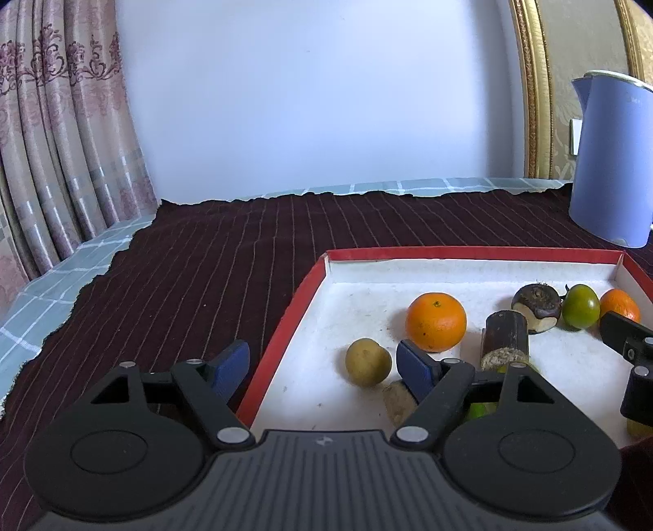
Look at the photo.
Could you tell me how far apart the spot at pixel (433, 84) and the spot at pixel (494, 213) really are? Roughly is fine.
The distance is about 466 mm.
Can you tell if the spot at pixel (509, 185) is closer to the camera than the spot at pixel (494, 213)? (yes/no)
no
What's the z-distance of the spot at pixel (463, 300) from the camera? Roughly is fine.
I'd estimate 238 mm.
